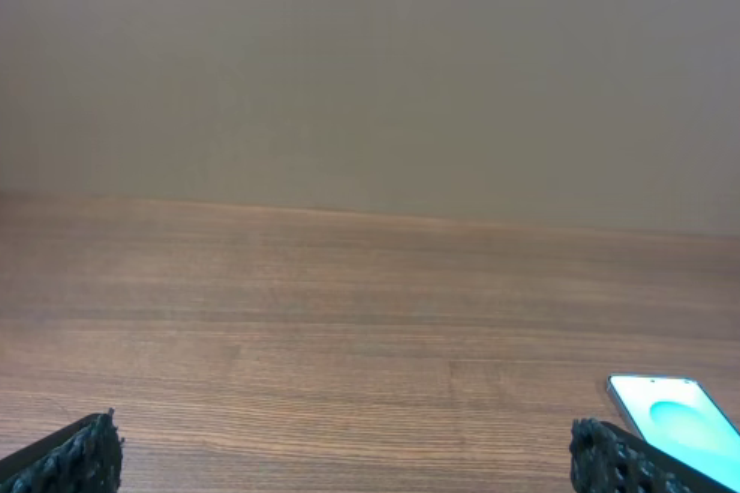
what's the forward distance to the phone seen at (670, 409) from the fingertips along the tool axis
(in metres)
0.192 m
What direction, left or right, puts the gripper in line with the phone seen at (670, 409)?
right
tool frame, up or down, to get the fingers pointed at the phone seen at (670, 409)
down
